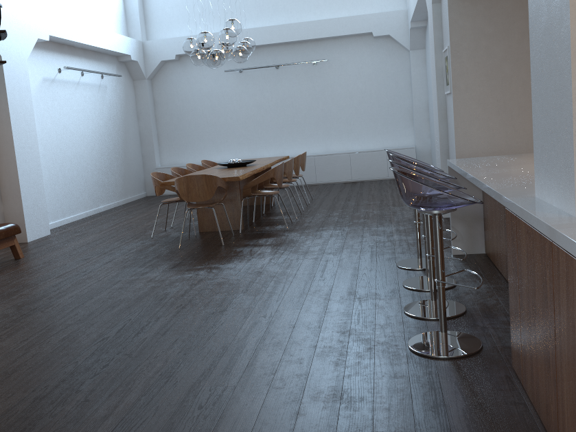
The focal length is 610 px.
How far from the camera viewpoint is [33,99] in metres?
9.25

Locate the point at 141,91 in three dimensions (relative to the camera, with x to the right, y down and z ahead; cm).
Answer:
(-321, -271, 1314)

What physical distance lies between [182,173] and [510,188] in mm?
6353

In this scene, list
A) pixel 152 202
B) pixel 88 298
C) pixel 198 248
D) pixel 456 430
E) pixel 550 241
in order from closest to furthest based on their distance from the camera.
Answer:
pixel 550 241 < pixel 456 430 < pixel 88 298 < pixel 198 248 < pixel 152 202

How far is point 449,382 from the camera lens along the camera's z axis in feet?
9.74

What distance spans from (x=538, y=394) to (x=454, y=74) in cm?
466

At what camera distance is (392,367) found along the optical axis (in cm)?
320

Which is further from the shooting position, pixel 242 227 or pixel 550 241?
pixel 242 227

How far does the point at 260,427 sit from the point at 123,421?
26.2 inches

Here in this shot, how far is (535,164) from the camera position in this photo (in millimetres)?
2825

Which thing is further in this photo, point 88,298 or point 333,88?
point 333,88

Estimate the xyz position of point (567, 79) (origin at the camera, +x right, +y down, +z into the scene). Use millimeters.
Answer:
(1032, -505, 2269)

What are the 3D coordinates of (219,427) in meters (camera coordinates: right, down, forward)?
(-0.30, 0.93, 2.71)

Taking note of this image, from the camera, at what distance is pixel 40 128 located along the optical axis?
369 inches

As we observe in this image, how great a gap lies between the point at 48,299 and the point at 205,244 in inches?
87.5

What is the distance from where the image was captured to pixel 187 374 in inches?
131

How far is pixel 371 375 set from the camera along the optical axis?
123 inches

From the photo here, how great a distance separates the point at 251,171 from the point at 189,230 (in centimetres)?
110

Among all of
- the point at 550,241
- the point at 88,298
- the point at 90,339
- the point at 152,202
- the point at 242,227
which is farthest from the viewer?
the point at 152,202

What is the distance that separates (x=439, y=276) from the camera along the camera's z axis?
132 inches

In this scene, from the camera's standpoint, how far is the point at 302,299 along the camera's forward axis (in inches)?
180

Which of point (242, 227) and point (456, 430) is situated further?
point (242, 227)

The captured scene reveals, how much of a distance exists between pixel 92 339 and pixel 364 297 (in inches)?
76.0
